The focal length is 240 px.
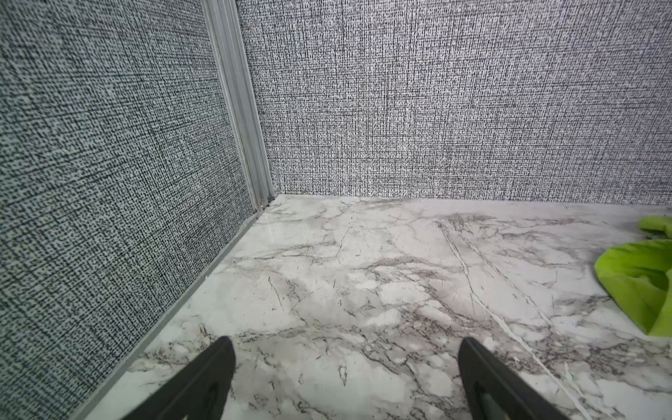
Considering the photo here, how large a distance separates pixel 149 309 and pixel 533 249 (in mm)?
544

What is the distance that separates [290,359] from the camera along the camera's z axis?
226 millimetres

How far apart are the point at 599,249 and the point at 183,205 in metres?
0.620

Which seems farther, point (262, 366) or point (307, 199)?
point (307, 199)

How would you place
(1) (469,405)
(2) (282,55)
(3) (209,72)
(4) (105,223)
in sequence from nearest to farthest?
(1) (469,405) < (4) (105,223) < (3) (209,72) < (2) (282,55)

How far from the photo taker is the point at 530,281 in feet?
0.953

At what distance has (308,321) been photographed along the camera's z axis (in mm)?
258

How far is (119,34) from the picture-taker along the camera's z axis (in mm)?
275

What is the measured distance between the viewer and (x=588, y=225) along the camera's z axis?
14.96 inches

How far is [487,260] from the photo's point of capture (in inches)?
12.78

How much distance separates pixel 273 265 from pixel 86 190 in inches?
8.46

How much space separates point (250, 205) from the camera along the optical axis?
549 millimetres

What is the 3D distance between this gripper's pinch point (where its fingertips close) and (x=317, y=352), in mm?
157

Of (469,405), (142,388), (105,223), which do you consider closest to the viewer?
(469,405)

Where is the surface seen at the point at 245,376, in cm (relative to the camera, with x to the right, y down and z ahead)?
(-9.1, 13.9, 21.5)

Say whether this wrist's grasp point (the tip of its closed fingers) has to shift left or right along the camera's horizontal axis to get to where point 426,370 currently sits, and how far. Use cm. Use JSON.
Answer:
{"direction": "right", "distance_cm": 7.4}

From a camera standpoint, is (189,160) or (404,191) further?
(404,191)

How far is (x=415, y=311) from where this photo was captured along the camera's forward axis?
0.863 ft

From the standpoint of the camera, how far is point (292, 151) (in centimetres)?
53.3

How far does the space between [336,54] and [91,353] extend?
529mm

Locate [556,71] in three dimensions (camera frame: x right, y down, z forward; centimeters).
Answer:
(36.1, -23.0, 40.1)

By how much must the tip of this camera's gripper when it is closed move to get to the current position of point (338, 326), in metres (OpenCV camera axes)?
(-0.006, 0.061, 0.158)

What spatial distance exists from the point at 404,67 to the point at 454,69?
0.088 meters

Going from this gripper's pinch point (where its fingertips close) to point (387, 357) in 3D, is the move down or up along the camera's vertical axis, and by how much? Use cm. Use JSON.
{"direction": "down", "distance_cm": 7.6}

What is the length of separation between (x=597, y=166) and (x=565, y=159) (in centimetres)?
6.0

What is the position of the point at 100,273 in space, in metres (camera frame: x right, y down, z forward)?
(-0.275, 0.062, 0.263)

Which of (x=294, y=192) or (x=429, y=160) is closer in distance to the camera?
(x=429, y=160)
